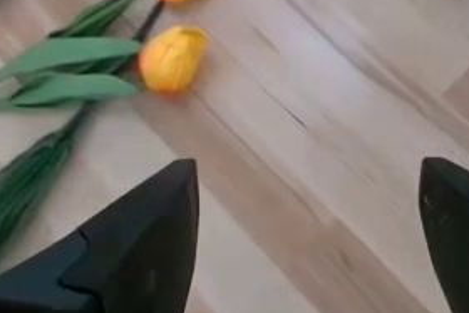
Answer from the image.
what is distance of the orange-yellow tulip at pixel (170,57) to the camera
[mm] The camera is 296 mm from the orange-yellow tulip at pixel (170,57).
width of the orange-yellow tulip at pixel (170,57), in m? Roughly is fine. 0.04 m
